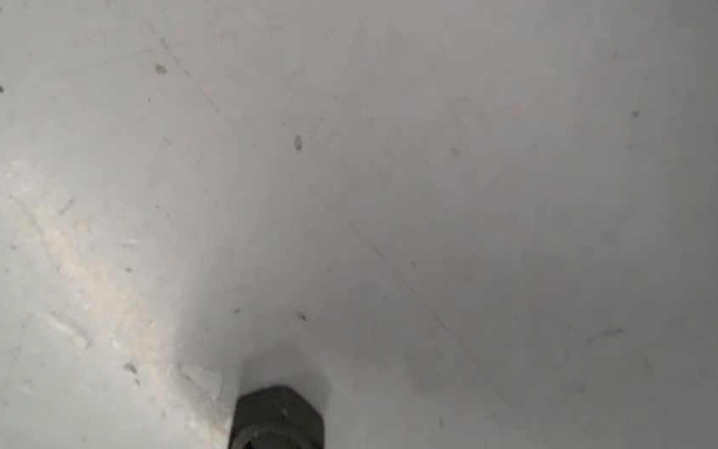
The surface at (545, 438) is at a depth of 11.9 cm.
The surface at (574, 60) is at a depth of 10.0 cm.
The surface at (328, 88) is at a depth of 9.8 cm.
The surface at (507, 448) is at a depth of 11.9 cm.
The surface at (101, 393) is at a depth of 11.0 cm.
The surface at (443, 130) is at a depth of 10.1 cm.
